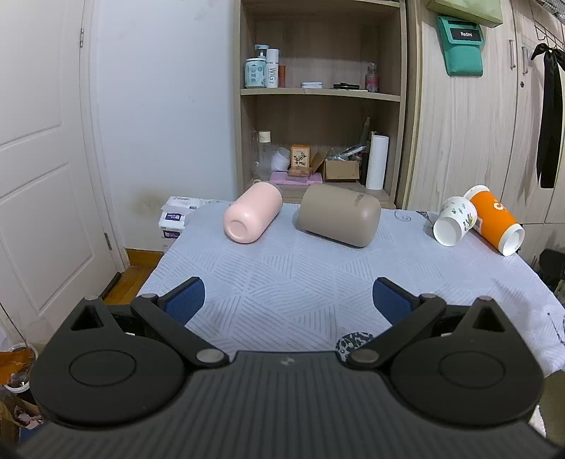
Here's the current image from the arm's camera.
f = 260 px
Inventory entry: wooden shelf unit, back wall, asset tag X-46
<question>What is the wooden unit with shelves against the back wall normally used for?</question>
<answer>Storing things</answer>
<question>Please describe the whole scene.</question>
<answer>Several cups lie on their sides on a table with a pale patterned covering, and dark gripper fingers reach in from the bottom of the view. Behind the table is a wooden shelf unit holding bottles, cans and boxes. There is a white door on the left and pale wood-look cabinet doors on the right.</answer>
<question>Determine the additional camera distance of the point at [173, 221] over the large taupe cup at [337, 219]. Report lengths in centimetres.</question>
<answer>about 56.3cm</answer>
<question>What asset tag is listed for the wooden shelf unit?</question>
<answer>X-46</answer>
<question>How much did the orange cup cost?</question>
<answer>The photo doesn't show what the orange cup cost.</answer>
